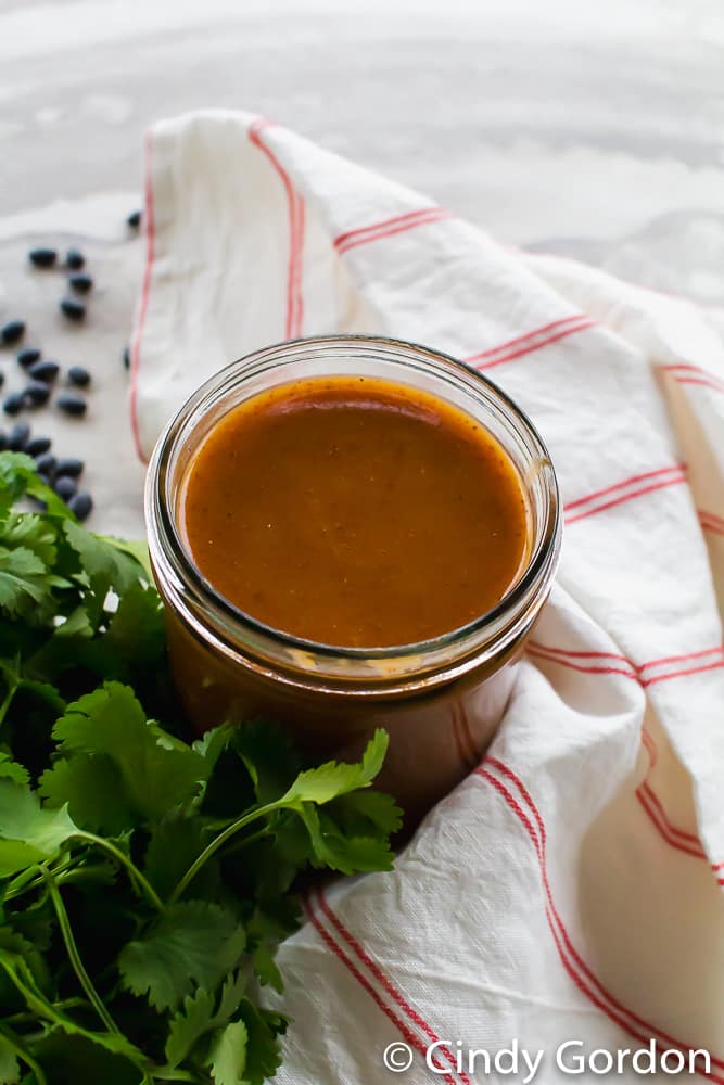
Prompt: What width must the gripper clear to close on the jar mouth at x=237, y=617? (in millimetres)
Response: Something like 99 millimetres.

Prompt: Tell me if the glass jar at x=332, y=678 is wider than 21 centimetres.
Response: No

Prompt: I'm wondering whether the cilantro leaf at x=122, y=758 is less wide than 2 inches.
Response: Yes

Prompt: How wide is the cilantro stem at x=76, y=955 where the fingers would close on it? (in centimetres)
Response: 0.2 centimetres or so.

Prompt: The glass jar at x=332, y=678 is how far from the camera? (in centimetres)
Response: Approximately 45.4 centimetres.

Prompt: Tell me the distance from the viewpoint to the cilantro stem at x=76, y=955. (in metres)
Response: Approximately 0.433 metres.

